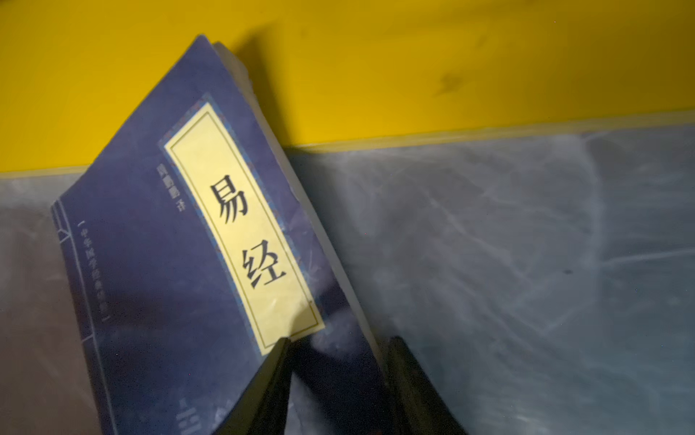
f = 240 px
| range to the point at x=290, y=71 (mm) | 106 |
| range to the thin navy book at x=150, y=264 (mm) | 115 |
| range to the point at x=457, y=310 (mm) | 93 |
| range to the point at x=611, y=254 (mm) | 82 |
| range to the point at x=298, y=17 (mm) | 104 |
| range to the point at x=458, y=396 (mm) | 91 |
